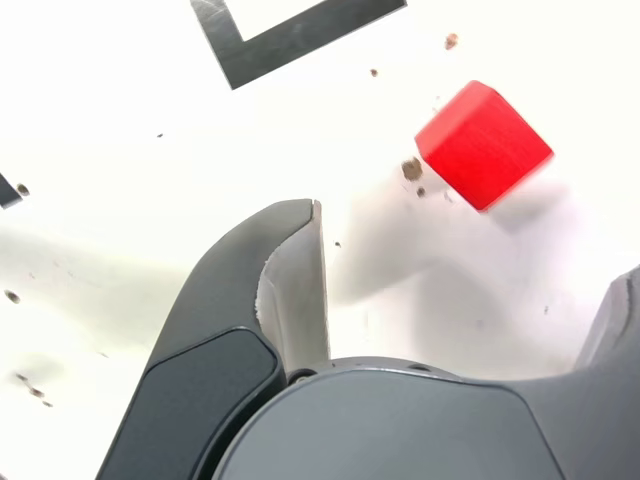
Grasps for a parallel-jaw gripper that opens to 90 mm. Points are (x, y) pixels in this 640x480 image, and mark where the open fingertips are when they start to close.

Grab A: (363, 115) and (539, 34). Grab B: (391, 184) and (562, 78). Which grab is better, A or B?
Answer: B

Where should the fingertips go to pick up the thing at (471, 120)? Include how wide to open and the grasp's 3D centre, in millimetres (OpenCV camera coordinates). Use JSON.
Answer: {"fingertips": [[407, 163], [541, 106]], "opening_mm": 65, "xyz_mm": [75, -50, 188]}

